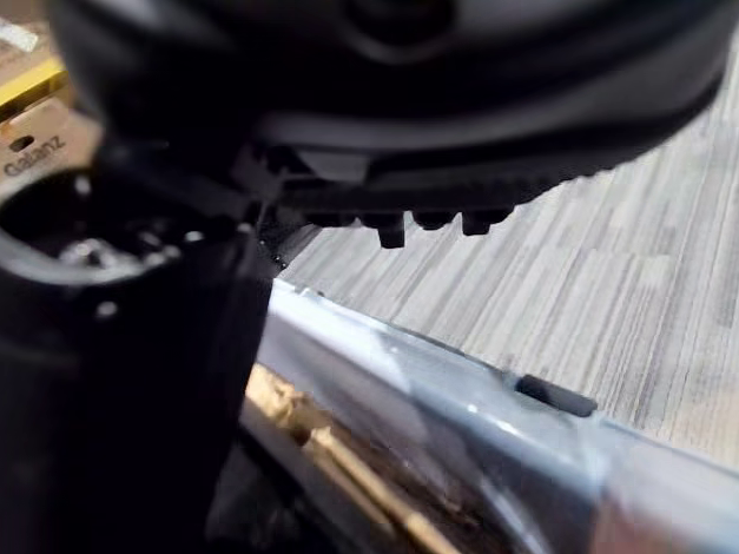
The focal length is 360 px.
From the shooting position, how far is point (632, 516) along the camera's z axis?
76mm

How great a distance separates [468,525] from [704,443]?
580 mm

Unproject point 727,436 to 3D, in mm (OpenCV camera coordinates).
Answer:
(490, 218, 460)

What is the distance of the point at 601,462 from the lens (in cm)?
8.1

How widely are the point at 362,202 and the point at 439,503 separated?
0.329 feet

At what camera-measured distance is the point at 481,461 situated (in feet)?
0.340

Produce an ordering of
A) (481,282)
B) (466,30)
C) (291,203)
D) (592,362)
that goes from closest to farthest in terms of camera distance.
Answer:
(466,30), (291,203), (592,362), (481,282)

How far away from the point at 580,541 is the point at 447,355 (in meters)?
0.066

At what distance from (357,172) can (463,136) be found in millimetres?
19

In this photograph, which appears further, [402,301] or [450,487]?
[402,301]

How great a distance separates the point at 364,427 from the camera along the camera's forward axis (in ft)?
0.434

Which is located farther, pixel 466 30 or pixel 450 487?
pixel 450 487

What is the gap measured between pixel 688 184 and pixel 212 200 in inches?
39.76

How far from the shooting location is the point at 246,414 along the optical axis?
0.415 feet

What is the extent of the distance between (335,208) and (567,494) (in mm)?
88

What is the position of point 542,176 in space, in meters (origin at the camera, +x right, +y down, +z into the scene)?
(0.032, -0.018, 0.065)

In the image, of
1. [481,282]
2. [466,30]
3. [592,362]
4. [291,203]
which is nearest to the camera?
[466,30]

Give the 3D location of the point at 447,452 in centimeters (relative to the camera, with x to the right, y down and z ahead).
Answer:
(2.5, 5.6, 11.2)

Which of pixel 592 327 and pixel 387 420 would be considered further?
pixel 592 327

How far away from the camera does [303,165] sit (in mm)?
62

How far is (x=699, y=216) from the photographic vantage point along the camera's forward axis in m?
0.692

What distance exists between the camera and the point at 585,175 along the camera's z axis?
0.215ft

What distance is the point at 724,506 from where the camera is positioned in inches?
2.71
